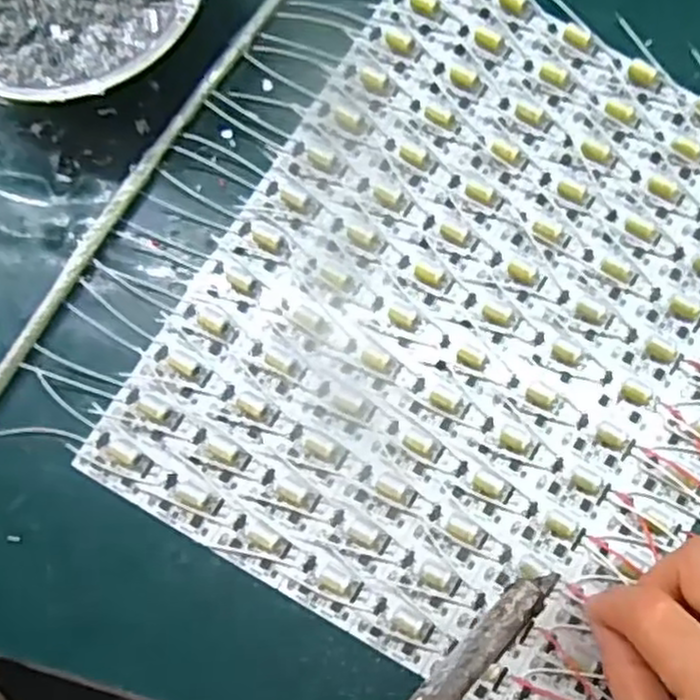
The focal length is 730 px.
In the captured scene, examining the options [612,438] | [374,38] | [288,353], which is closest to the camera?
[612,438]

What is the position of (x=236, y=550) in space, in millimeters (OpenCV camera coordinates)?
(-47, 86, 314)

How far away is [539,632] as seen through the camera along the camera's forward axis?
282 mm

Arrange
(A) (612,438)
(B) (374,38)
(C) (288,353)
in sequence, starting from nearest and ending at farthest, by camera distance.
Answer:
(A) (612,438) < (C) (288,353) < (B) (374,38)

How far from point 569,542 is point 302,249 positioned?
175 mm

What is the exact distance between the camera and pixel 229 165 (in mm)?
366

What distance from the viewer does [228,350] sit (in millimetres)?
339

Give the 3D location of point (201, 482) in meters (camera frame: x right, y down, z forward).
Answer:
(-0.061, 0.058, 0.322)

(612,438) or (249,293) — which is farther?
(249,293)

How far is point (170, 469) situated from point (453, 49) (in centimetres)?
23.0

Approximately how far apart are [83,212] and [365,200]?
5.04 inches

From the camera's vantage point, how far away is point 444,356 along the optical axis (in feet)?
1.060

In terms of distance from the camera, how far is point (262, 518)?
31.5cm

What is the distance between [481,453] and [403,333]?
64mm

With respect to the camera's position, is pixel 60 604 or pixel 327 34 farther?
pixel 327 34

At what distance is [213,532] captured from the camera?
317mm

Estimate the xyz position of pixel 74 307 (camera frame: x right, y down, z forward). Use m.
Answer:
(-0.117, -0.015, 0.353)

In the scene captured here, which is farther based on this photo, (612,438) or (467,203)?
(467,203)

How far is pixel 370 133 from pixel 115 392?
0.532 feet

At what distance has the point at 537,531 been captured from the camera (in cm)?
29.6

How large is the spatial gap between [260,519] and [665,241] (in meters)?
0.218

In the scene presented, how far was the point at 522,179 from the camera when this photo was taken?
1.123 feet

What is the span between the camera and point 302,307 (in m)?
0.339
